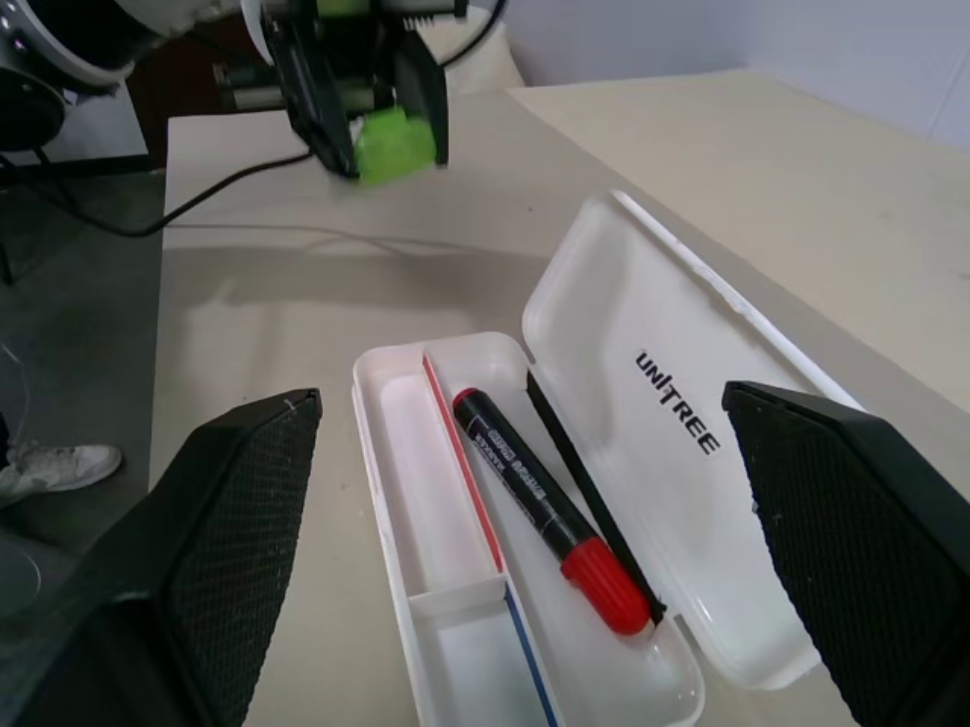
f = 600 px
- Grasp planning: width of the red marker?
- about 0.016 metres
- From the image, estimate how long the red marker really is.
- about 0.121 metres
